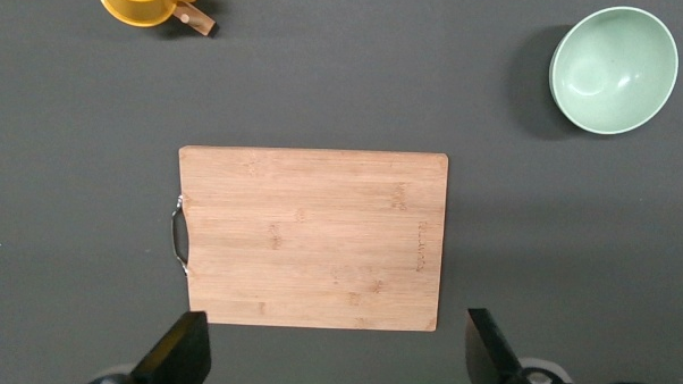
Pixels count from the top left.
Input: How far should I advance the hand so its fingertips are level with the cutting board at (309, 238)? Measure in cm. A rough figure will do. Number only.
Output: 39
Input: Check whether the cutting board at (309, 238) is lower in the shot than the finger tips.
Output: no
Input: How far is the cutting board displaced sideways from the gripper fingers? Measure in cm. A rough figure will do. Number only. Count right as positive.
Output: -6
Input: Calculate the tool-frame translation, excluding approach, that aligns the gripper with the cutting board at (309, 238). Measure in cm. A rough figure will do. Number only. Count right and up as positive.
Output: (-6, -6)
